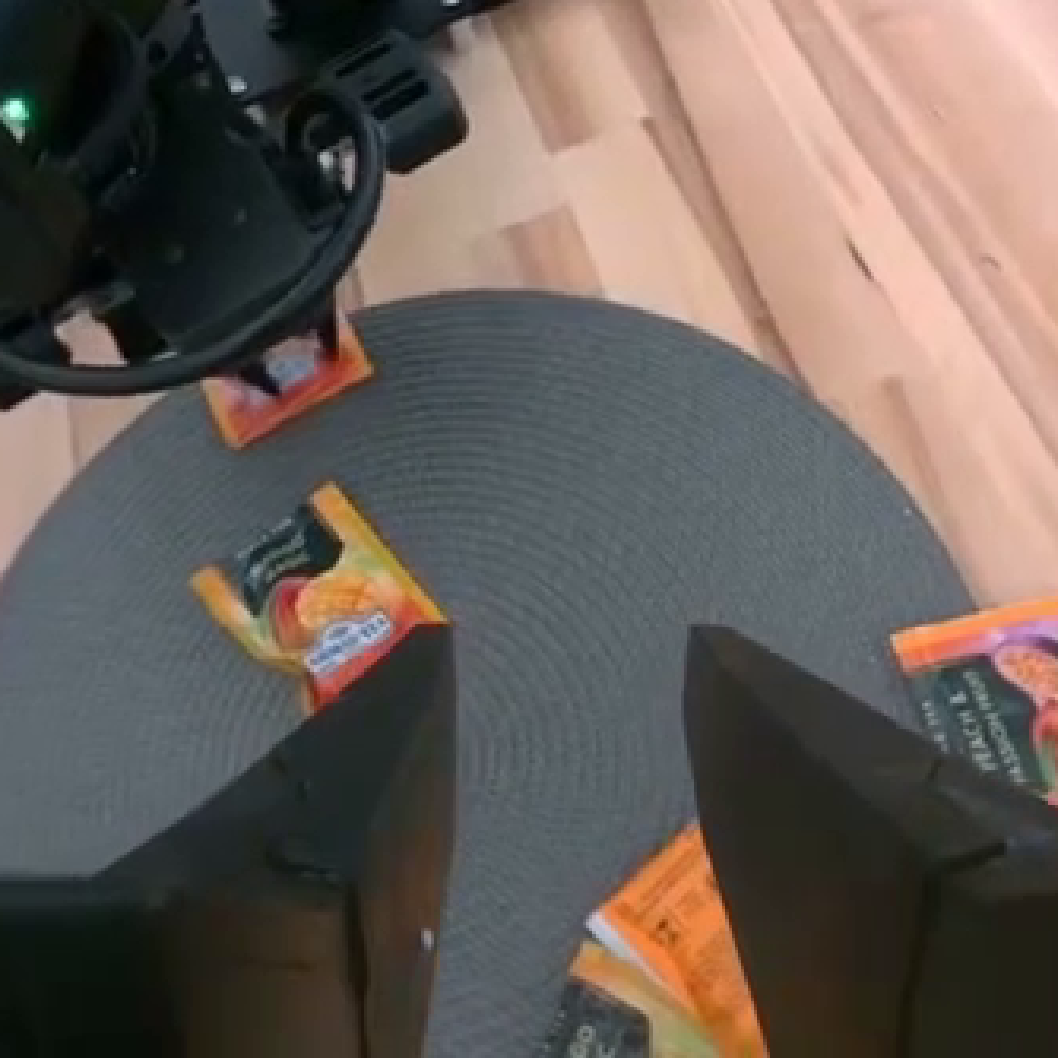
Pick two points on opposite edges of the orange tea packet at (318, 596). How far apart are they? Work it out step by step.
Physical size ≈ 5.8 cm
Edges: (249, 648), (384, 548)
Size in pixels = √((384 - 249)² + (648 - 548)²) = 168 px
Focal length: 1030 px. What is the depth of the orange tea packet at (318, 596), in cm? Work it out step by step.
Depth = focal length × physical size / size in pixels = 1030 × 5.8 / 168 = 35.6 cm
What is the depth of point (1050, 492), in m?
0.328
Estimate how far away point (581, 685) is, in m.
0.335
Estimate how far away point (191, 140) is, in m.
0.279
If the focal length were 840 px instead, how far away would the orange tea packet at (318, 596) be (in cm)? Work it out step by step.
Depth = focal length × physical size / size in pixels = 840 × 5.8 / 168 = 29.0 cm
